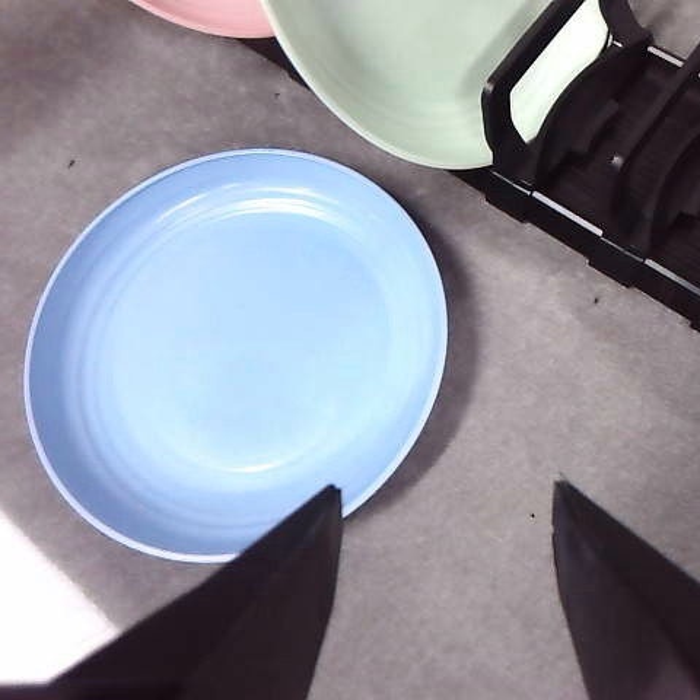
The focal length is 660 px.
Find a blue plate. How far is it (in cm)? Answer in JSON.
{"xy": [235, 341], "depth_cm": 32.5}
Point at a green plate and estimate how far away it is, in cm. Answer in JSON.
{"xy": [416, 73], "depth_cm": 30.9}
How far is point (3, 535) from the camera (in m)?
0.313
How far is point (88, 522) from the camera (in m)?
0.311
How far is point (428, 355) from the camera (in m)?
0.303
